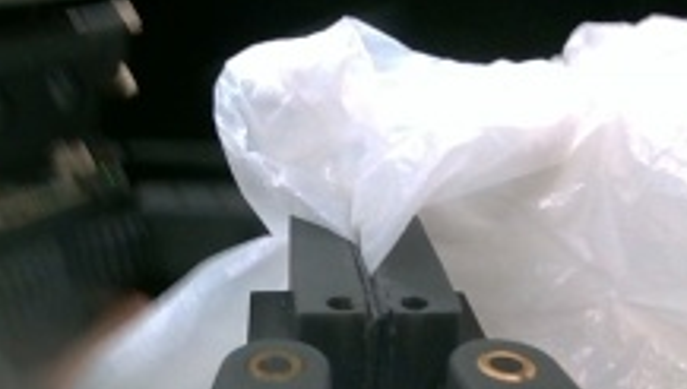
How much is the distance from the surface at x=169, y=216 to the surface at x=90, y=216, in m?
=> about 0.020 m
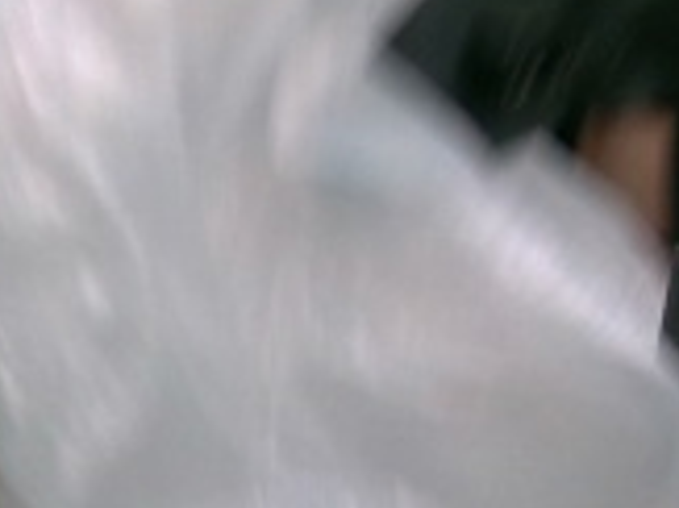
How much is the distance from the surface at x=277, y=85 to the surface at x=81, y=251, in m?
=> about 0.029 m
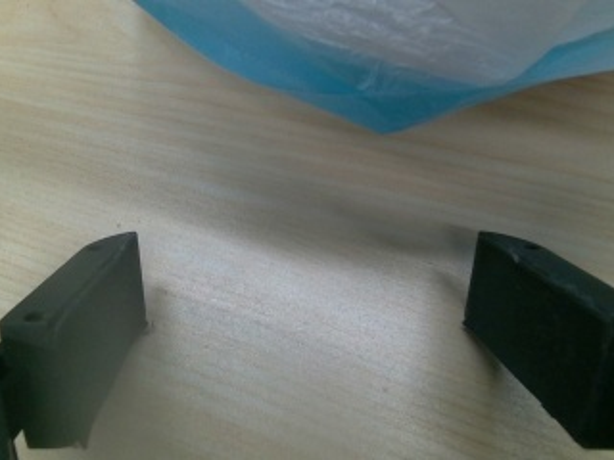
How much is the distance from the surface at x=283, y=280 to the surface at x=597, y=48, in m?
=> about 0.135 m
